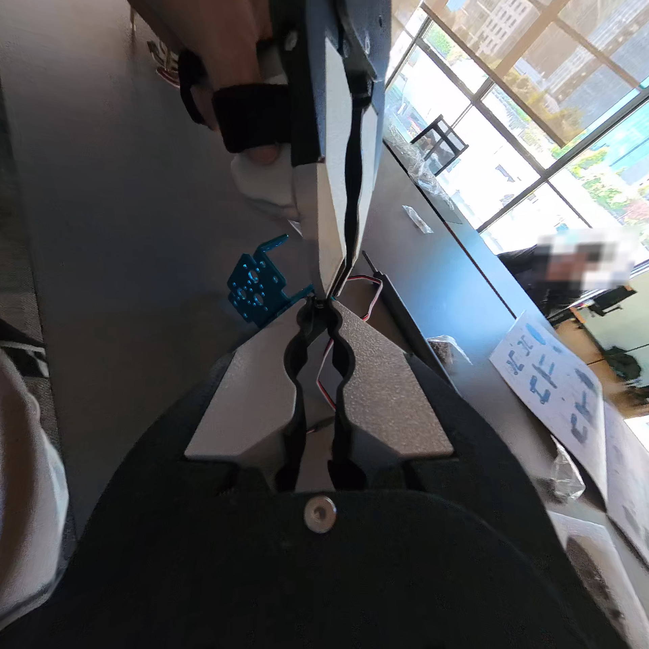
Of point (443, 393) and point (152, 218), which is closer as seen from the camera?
point (443, 393)

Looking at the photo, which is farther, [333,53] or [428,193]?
[428,193]

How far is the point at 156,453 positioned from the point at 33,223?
0.543ft

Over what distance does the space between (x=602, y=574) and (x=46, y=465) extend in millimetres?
419

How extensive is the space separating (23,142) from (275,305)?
18.5 centimetres

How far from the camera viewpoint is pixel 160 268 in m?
0.172

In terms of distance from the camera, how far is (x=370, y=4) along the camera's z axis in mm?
118

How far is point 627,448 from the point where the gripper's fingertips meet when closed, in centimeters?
61.0

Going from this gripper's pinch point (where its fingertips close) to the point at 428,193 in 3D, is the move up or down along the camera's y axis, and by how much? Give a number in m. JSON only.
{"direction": "up", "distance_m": 0.276}

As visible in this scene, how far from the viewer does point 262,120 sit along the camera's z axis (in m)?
0.113

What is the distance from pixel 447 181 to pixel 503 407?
393.6 cm

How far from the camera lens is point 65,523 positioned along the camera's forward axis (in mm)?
105

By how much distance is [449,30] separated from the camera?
309.6 cm

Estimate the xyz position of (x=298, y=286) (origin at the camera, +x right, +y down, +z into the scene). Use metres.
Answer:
(-0.022, -0.032, 0.231)

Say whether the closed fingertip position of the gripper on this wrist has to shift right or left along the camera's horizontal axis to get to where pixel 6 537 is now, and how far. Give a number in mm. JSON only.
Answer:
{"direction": "left", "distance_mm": 110}

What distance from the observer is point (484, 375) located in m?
0.322

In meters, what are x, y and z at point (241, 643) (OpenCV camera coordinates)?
(-0.011, 0.044, 0.037)

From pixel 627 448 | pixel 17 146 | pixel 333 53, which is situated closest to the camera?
pixel 333 53

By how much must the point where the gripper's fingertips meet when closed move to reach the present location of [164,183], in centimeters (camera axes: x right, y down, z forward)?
(-12.1, -9.6, 5.7)

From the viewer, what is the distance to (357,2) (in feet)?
0.352

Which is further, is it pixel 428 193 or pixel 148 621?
pixel 428 193

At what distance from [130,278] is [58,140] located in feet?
0.374

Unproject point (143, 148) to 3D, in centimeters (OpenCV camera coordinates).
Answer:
(-14.3, -13.9, 21.5)

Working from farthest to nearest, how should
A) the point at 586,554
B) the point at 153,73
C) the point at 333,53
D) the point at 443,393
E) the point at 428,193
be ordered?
the point at 428,193 → the point at 153,73 → the point at 586,554 → the point at 333,53 → the point at 443,393

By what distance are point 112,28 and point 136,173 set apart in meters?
0.217

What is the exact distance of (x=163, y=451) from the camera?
6.5 centimetres

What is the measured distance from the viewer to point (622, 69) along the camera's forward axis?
229.9 cm
